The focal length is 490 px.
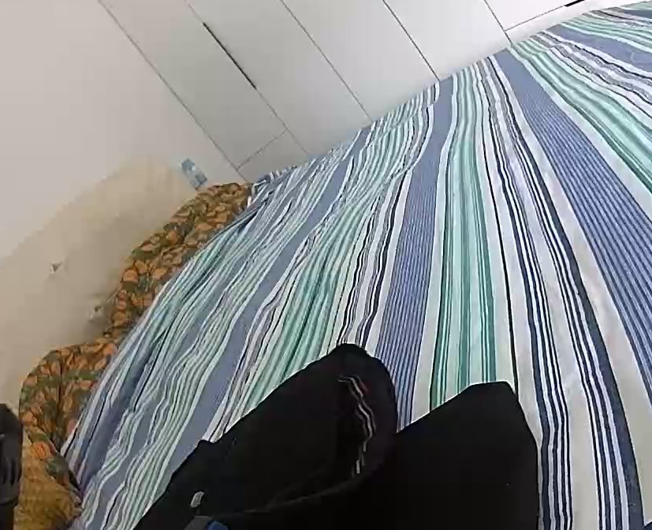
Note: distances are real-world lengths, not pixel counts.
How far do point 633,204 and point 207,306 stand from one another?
823mm

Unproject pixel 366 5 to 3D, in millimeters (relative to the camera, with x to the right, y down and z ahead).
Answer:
(124, -1256, 2095)

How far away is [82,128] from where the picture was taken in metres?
1.90

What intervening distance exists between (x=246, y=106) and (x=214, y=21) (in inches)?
20.55

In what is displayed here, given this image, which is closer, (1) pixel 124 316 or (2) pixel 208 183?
(1) pixel 124 316

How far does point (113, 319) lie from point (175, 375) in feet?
2.01

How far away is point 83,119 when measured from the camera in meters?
1.93

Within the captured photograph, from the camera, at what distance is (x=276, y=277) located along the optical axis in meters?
0.80

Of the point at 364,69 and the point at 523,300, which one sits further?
the point at 364,69

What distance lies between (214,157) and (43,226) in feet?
4.34

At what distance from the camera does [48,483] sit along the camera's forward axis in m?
0.65

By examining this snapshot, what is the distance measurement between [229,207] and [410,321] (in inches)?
54.98

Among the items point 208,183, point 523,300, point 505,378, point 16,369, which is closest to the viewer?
point 505,378

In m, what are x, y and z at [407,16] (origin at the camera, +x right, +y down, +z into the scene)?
(0.311, -1.199, 2.081)

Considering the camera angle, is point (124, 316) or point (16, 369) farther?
point (124, 316)

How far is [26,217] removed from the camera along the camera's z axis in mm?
1479

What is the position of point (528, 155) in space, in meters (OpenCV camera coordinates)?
(0.220, -0.132, 0.508)

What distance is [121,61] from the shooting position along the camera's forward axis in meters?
2.32

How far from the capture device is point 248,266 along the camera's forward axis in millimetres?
1013

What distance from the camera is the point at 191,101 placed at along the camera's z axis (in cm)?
255.4

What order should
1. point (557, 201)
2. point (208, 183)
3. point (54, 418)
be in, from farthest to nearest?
point (208, 183) > point (54, 418) > point (557, 201)

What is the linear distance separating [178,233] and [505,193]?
1227mm

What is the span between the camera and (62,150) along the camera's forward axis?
1.75m
